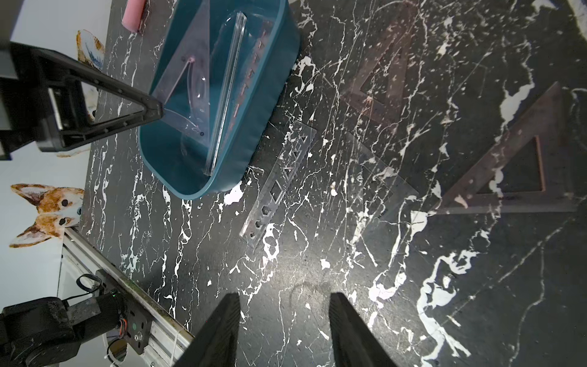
<question>how far in front of the tool tip is the reddish triangular ruler seen at <524, 130>, along the approach
Reply in plain English.</question>
<answer>I'd say 9.9 centimeters.</answer>
<question>According to the camera on the gripper, do we move up or down to point at the reddish triangular ruler seen at <524, 130>? Reply in plain English.</question>
<answer>Move the hand up.</answer>
<question>Should the TCP slide left or right to align with the reddish triangular ruler seen at <524, 130>? Reply in plain English.</question>
<answer>Right, that's it.</answer>
